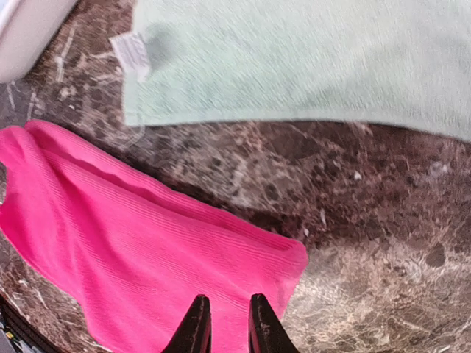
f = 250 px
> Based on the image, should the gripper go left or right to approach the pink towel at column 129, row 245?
left
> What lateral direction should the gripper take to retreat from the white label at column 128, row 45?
right
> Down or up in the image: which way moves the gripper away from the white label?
down
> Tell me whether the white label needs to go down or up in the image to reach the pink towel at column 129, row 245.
down
